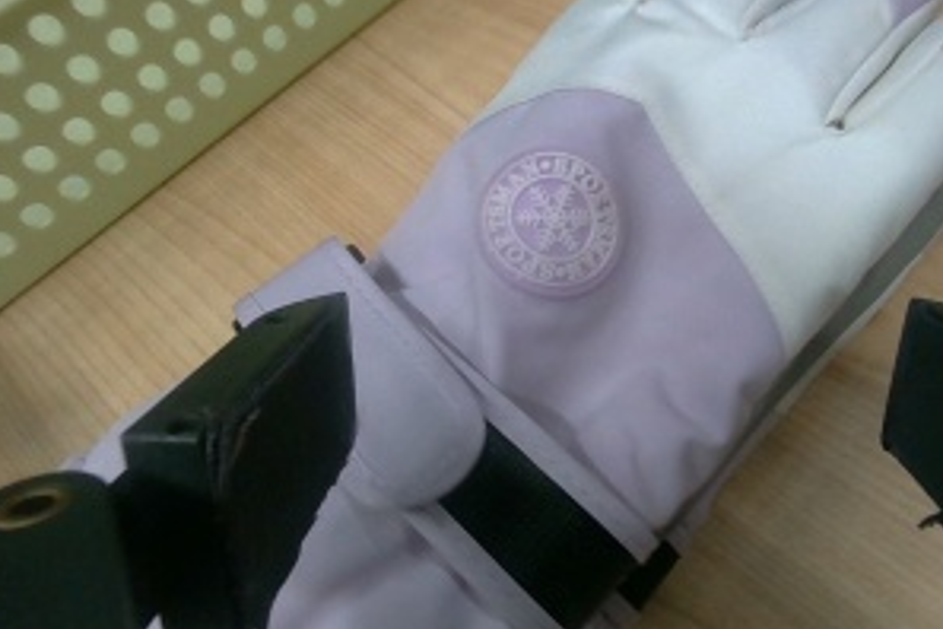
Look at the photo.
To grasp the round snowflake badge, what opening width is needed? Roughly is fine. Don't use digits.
Twenty-six millimetres

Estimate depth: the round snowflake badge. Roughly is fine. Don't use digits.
One hundred twenty-nine millimetres

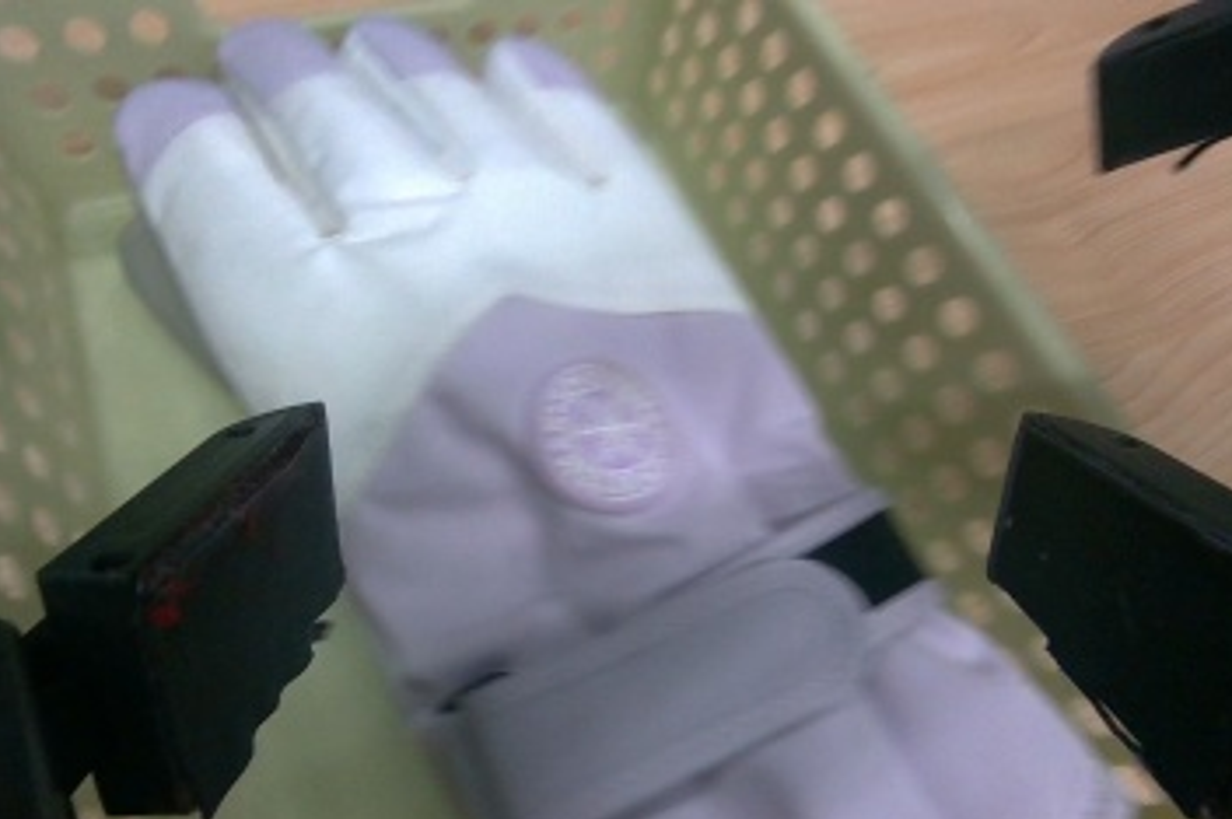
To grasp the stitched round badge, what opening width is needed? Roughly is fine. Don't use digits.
Twenty-eight millimetres

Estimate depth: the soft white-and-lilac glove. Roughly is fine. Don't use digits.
One hundred thirty-five millimetres

